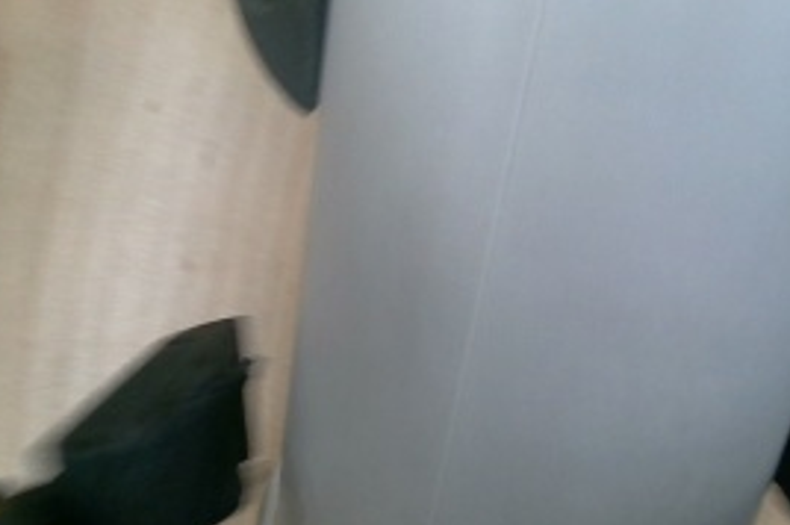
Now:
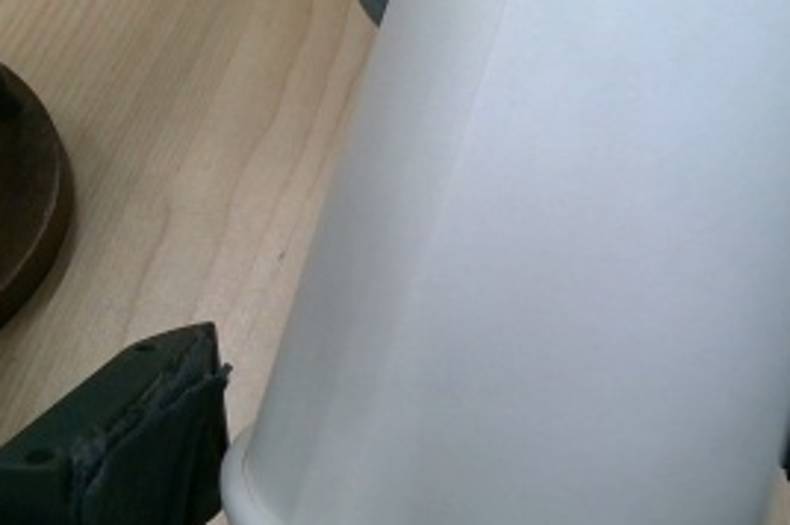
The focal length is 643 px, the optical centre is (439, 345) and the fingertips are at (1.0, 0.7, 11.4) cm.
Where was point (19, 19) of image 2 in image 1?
out of view
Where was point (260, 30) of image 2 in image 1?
out of view
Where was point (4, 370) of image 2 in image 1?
out of view
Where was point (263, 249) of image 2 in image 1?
[131, 101]
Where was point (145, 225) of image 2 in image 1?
out of view
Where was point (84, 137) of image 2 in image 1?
out of view
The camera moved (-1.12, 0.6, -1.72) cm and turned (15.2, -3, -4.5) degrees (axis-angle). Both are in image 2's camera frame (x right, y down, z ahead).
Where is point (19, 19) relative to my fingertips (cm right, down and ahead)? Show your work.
In image 1: out of view, so can't triangulate
Depth ≈ 19.5 cm
Right of the camera ≈ -12.9 cm
Down from the camera ≈ -10.0 cm
From the fingertips = (right, down, depth) - fingertips = (-12.9, -10.0, 19.5) - (1.0, 0.7, 11.4) = (-13.9, -10.7, 8.1) cm
Would the fingertips close on that exact spot? no
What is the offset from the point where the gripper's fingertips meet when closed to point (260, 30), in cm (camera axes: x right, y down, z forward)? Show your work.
In image 1: out of view, so can't triangulate
Depth ≈ 20.9 cm
Right of the camera = (x - centre x) × depth / focal length = (260 - 439) × 20.9 / 643 = -5.8 cm
Down from the camera = (y - centre y) × depth / focal length = (30 - 345) × 20.9 / 643 = -10.2 cm
From the fingertips = (right, down, depth) - fingertips = (-5.8, -10.2, 20.9) - (1.0, 0.7, 11.4) = (-6.8, -10.9, 9.5) cm
Would the fingertips close on that exact spot? no
